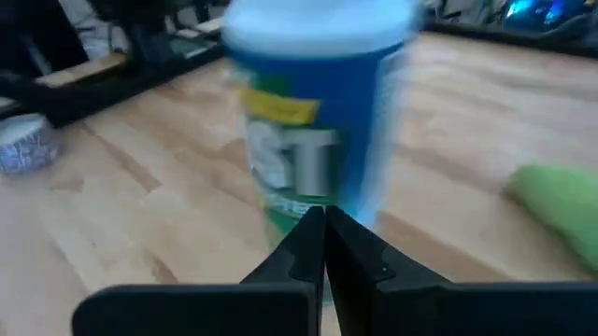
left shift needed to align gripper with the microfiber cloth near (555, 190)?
no
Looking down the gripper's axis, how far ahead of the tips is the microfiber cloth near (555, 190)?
8.7 cm
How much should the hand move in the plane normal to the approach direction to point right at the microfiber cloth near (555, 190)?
16.1 cm to the right; 2.8 cm down
